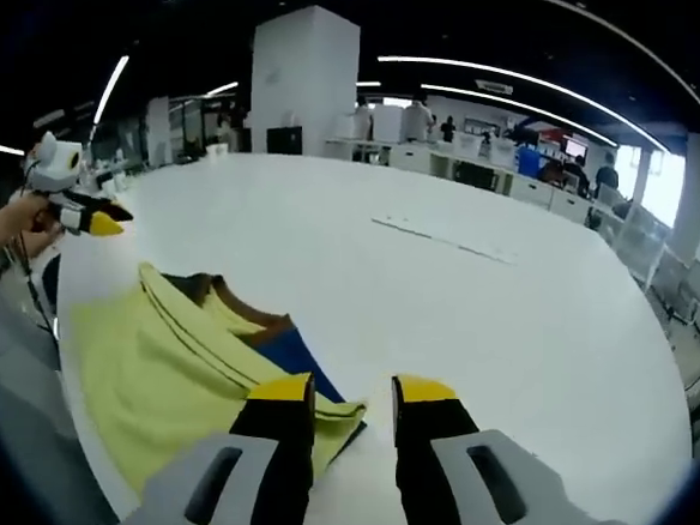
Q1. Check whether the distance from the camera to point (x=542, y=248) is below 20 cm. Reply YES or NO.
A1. NO

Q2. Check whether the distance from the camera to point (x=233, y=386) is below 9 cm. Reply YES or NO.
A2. NO

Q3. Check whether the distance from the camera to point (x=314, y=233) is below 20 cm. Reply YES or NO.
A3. NO

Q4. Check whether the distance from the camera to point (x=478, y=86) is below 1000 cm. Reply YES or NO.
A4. YES

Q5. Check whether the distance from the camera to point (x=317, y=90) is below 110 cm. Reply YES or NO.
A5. NO

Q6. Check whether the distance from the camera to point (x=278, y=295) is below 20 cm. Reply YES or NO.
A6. NO

